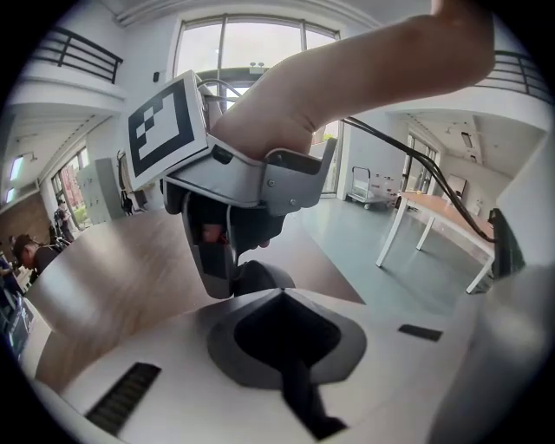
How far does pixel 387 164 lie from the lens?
2.69 metres

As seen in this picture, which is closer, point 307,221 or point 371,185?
point 307,221

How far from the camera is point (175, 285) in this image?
177mm

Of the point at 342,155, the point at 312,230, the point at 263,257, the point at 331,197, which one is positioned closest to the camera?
the point at 263,257

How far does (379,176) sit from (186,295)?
3.73 metres

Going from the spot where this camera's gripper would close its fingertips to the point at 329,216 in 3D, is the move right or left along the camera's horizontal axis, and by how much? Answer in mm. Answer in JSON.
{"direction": "right", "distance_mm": 842}

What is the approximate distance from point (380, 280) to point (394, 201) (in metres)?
2.93

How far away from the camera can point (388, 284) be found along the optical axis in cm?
103.3

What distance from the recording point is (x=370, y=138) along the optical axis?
2.34 meters

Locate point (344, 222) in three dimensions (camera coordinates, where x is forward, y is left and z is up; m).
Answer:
(2.055, -1.063, 0.015)

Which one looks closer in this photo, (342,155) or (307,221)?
(307,221)

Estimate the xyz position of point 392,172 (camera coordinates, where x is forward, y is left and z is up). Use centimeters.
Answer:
(282.0, -305.3, 140.4)

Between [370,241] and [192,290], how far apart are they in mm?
2022

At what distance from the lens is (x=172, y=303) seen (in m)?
0.15

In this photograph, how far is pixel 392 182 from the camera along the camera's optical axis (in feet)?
8.85

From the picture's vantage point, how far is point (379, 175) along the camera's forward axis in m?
2.64

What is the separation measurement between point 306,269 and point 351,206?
9.371 ft

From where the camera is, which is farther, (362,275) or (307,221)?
(307,221)

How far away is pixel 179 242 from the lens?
0.943 ft

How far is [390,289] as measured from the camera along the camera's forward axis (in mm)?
982

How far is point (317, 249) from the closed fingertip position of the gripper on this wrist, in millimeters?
183

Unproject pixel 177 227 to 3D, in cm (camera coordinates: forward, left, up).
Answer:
(35.5, 32.7, -1.4)

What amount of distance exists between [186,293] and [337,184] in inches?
133.65

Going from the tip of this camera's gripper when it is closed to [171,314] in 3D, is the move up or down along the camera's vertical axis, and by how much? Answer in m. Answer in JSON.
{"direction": "down", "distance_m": 0.075}

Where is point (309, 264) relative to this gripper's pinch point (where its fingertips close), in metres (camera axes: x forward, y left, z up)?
(0.128, -0.046, -0.023)

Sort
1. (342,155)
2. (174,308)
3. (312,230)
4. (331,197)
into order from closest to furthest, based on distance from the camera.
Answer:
(174,308) → (312,230) → (342,155) → (331,197)

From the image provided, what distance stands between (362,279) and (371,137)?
306.9 cm
